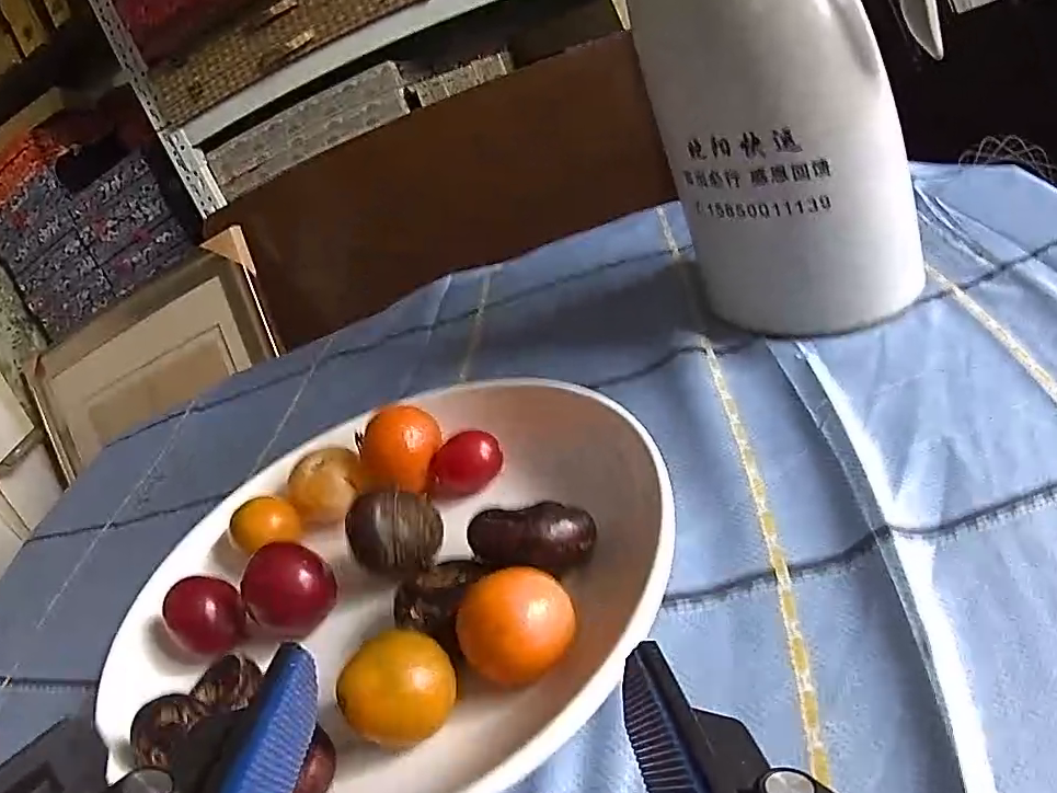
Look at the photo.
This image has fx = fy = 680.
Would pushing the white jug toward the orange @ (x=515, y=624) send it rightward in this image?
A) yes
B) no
B
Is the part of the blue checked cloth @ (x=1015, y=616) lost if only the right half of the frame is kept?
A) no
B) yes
A
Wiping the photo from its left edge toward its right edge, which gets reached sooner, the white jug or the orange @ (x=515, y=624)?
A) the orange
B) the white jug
A
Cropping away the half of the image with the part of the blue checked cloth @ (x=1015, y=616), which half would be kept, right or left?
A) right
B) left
B
